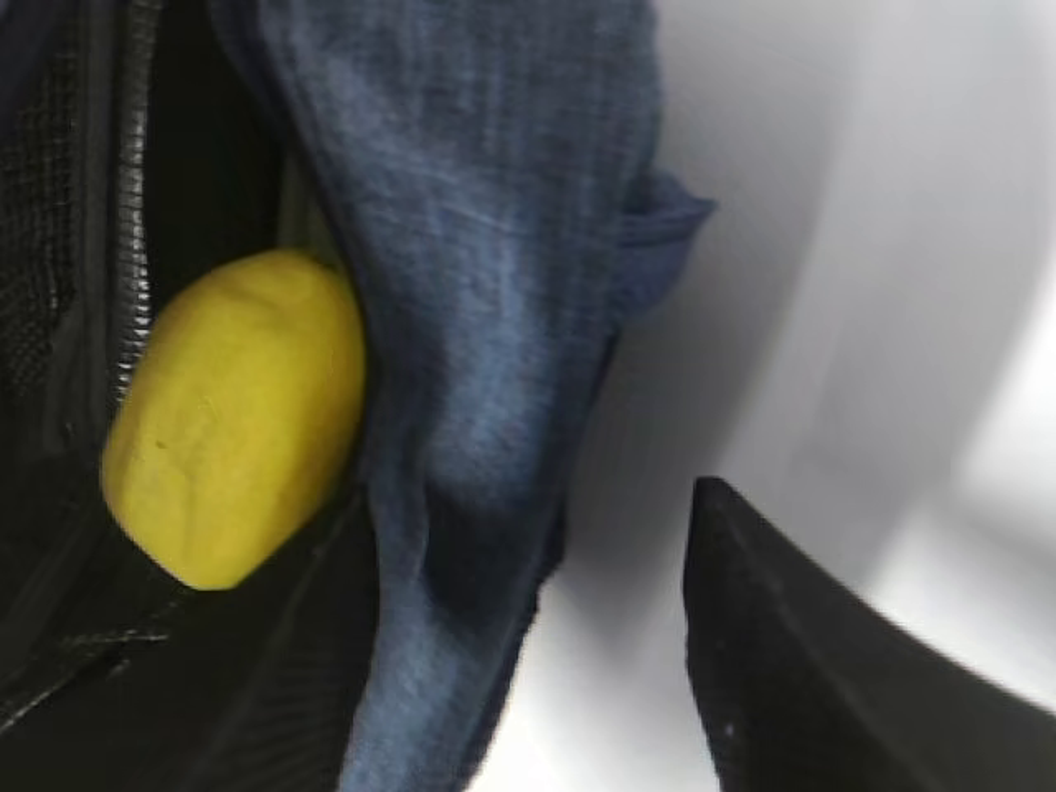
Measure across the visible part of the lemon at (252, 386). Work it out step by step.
True span ≈ 7.4 cm
Edge pixels: (173, 574), (309, 254)
Apparent span = sqrt((309 - 173)^2 + (574 - 254)^2) = 348 px
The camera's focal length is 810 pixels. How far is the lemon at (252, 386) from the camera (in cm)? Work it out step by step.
Depth = focal length * true span / apparent span = 810 * 7.4 / 348 = 17.2 cm
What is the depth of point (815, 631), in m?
0.079
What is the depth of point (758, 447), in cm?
17.0
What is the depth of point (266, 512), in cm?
17.3
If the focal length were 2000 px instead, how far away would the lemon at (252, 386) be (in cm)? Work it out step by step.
Depth = focal length * true span / apparent span = 2000 * 7.4 / 348 = 42.5 cm
